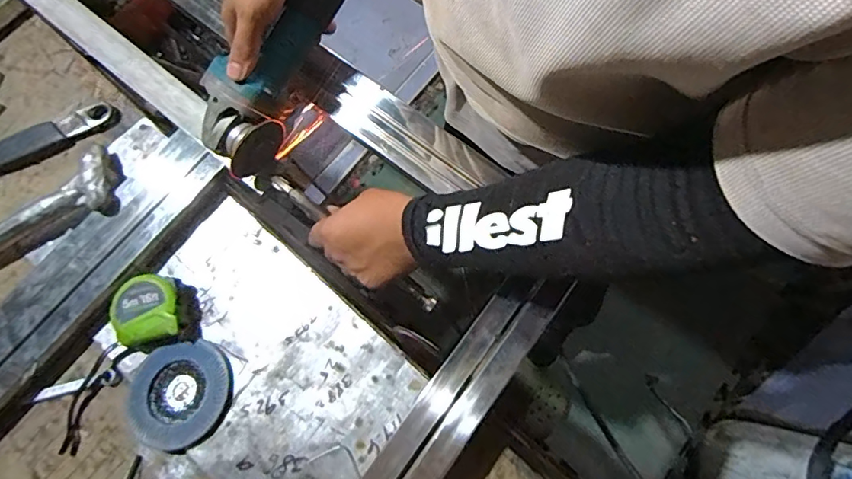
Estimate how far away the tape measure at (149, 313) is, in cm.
51.2
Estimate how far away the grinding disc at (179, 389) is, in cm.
48.7
